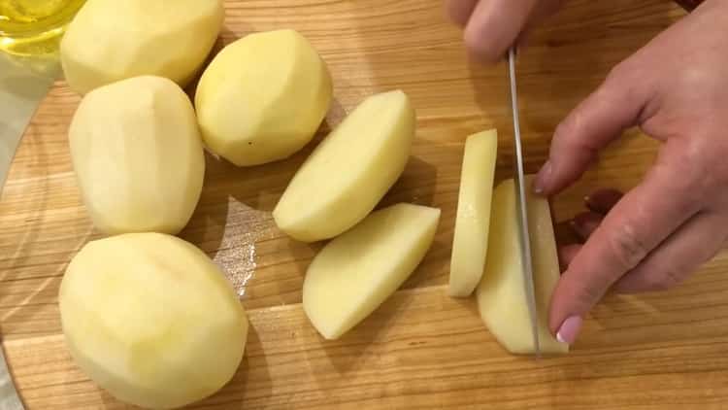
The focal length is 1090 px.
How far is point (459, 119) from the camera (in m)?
0.54
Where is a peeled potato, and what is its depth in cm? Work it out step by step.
Pixel: (510, 273)
Edges: (512, 180), (521, 353)
Span in pixels = sqrt((521 - 512)**2 + (353 - 180)**2) = 173 px
True span ~ 7.8 cm
Depth = focal length * true span / span in pixels = 1090 * 7.8 / 173 = 49.1 cm
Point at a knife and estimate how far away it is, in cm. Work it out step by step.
Pixel: (522, 202)
Edges: (511, 48), (537, 354)
Span in pixels = sqrt((537 - 511)**2 + (354 - 48)**2) = 307 px
True span ~ 13.6 cm
Depth = focal length * true span / span in pixels = 1090 * 13.6 / 307 = 48.3 cm
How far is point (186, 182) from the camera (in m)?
0.49
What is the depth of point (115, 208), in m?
0.48
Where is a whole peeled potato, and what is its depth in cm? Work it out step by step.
Pixel: (137, 155)
Edges: (127, 80), (147, 229)
Span in pixels = sqrt((147 - 127)**2 + (229 - 80)**2) = 150 px
True span ~ 6.8 cm
Depth = focal length * true span / span in pixels = 1090 * 6.8 / 150 = 49.4 cm
